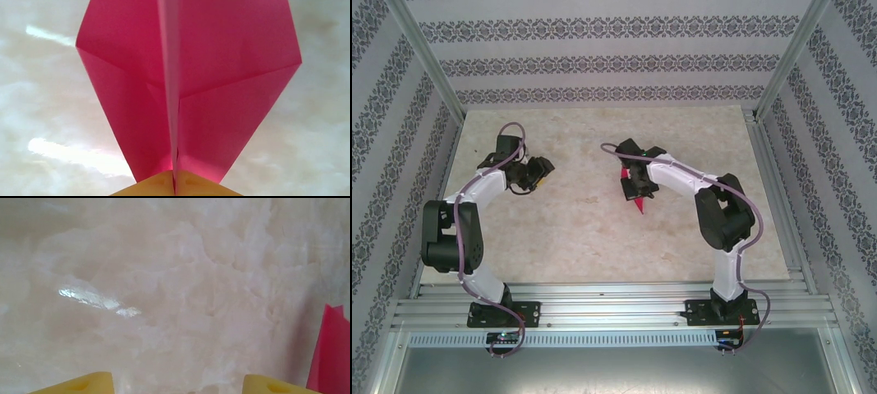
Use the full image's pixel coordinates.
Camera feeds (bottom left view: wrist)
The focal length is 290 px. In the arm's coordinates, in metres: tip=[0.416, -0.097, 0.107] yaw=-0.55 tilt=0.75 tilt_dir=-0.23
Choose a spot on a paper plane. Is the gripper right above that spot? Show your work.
Paper plane: at (345, 361)
Spot straight below the gripper: (69, 313)
Gap right in the picture ≈ 0.251 m
Gap up in the picture ≈ -0.091 m
Picture right, in the arm's axes = (cos(yaw), sin(yaw)) = (cos(-0.55), sin(-0.55)) = (0.853, -0.523)
Picture up, in the arm's axes = (-sin(yaw), cos(yaw)) = (0.523, 0.853)
Move = gap right × picture right + gap up × picture up = 0.251 × (0.853, -0.523) + (-0.091) × (0.523, 0.853) = (0.167, -0.209) m
Target = tip + move = (0.416, -0.097) + (0.167, -0.209) = (0.583, -0.306) m
Distance to move = √(0.167² + (-0.209)²) = 0.268 m
Lined up (within 0.02 m)? 0.268 ≥ 0.02, so no
